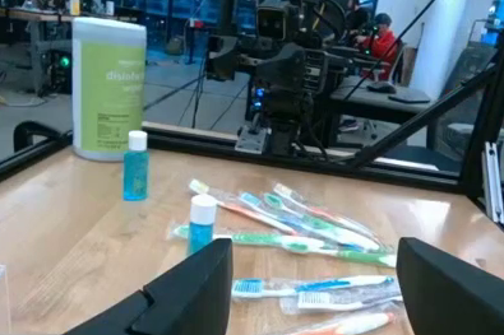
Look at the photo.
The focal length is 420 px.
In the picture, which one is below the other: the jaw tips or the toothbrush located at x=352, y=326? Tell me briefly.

In the picture, the toothbrush located at x=352, y=326 is below the jaw tips.

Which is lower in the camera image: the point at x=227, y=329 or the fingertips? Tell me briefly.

In the camera image, the point at x=227, y=329 appears lower than the fingertips.

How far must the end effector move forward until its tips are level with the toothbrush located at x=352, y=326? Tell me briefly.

It's 0.203 m.

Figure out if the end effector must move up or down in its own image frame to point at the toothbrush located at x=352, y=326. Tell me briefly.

Down, toward the toothbrush located at x=352, y=326.

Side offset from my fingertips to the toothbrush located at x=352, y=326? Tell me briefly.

Just about 0.058 m to the right.

